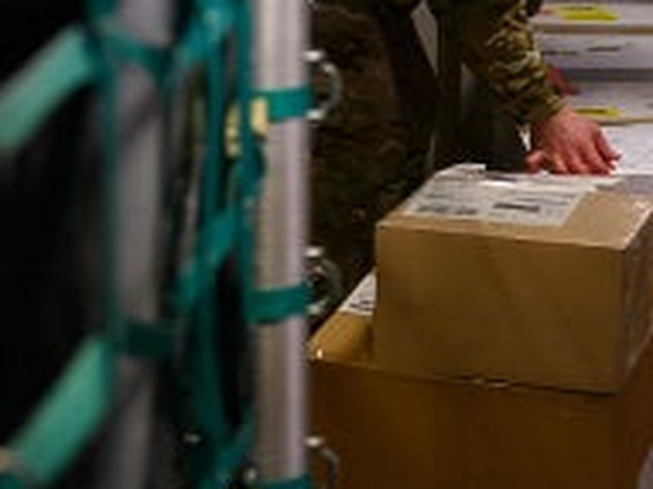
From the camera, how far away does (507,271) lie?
1.96 meters

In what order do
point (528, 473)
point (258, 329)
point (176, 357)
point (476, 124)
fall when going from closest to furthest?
point (176, 357) < point (258, 329) < point (528, 473) < point (476, 124)

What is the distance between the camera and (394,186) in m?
2.95

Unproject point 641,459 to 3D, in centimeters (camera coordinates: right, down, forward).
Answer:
(49, 34, 220)

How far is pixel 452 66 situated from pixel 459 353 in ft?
5.74

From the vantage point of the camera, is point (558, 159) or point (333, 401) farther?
point (558, 159)

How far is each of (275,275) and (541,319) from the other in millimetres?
795

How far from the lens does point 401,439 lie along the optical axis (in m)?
2.15

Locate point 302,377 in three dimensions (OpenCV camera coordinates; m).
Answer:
(-0.02, 0.12, 1.33)

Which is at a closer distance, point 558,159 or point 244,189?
point 244,189

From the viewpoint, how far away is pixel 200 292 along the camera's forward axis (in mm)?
1082

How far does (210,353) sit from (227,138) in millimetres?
178

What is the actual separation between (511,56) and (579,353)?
2.58ft

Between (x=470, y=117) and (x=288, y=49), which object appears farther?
(x=470, y=117)

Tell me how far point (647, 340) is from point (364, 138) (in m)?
0.93

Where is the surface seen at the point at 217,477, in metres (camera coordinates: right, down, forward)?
(-0.08, 0.18, 1.16)

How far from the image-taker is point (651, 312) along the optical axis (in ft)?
7.17

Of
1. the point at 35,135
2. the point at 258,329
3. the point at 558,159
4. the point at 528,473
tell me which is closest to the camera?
the point at 35,135

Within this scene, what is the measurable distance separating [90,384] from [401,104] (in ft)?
7.10

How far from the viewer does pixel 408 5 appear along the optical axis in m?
2.87

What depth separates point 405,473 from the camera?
7.10ft

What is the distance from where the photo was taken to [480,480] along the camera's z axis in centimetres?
212

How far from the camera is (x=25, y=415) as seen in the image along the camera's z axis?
2.76 ft
